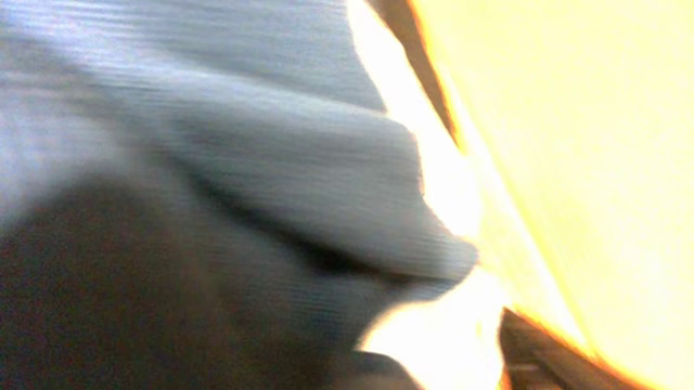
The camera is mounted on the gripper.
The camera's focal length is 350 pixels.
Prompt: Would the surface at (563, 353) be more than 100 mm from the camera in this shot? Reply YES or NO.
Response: NO.

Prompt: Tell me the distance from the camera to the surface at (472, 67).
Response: 237 mm.

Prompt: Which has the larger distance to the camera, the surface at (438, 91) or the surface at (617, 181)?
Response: The surface at (438, 91).

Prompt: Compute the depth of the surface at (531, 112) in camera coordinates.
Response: 221 mm.

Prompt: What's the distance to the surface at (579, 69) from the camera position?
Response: 187 mm.

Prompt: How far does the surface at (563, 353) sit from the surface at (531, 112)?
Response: 190 mm.

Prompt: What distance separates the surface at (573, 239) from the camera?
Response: 247 mm.

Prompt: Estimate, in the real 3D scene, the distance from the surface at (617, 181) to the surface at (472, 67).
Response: 112 mm.

